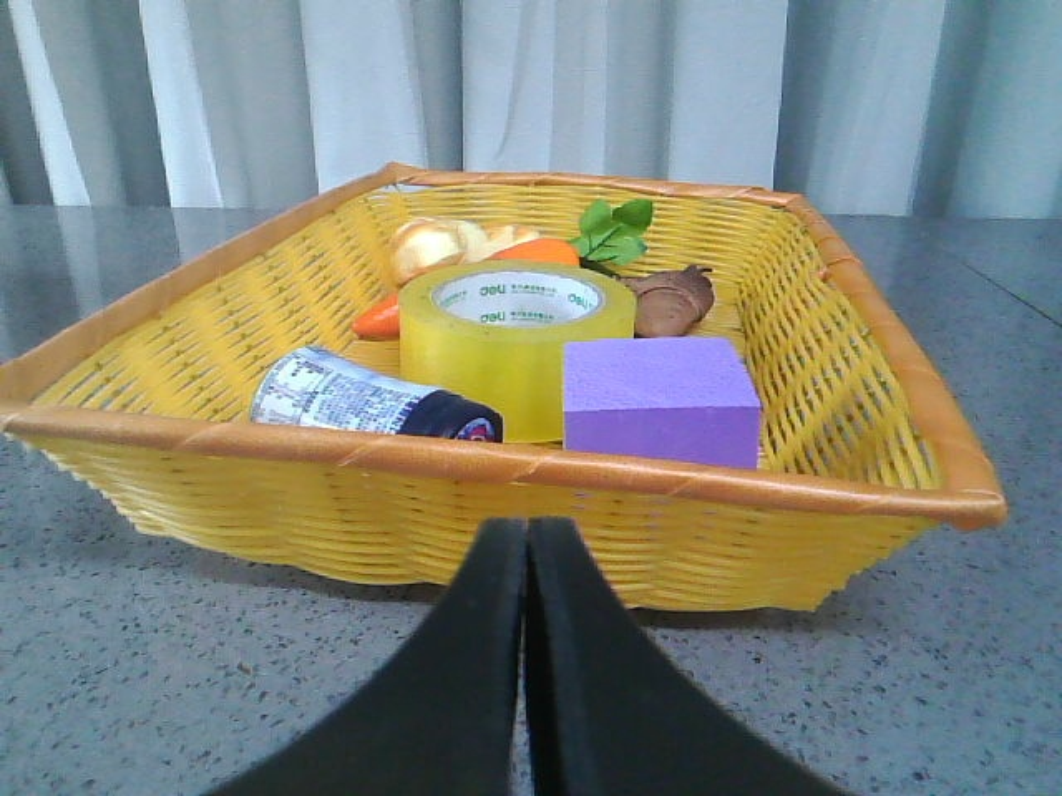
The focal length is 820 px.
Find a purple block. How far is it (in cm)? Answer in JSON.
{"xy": [661, 397], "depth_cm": 26.1}
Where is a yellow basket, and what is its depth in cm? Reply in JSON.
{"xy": [135, 398], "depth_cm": 29.2}
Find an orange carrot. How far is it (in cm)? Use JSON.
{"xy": [377, 324], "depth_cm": 44.0}
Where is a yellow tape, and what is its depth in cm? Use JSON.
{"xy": [488, 330], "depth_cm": 33.7}
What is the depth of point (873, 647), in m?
0.259
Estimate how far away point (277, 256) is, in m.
0.402
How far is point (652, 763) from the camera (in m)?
0.058
